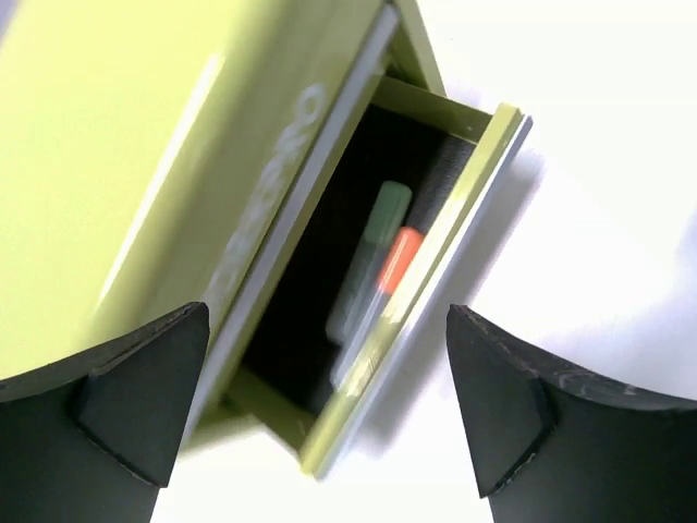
<question>What is the depth value of point <516, 360>? (in m) Return JSON.</question>
<answer>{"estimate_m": 0.093}</answer>
<question>What's the as-the-crow-flies distance from point <70, 381> to point <292, 259>? (in m) Return JSON.</question>
<answer>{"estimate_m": 0.252}</answer>
<question>please estimate depth for point <26, 128>
(in m) Return JSON.</question>
<answer>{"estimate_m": 0.183}</answer>
<question>how far point <569, 147> from point <516, 360>
(in m) Return JSON.</question>
<answer>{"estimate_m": 0.255}</answer>
<question>Range to point <513, 65>? (in m) Return JSON.</question>
<answer>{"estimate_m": 0.316}</answer>
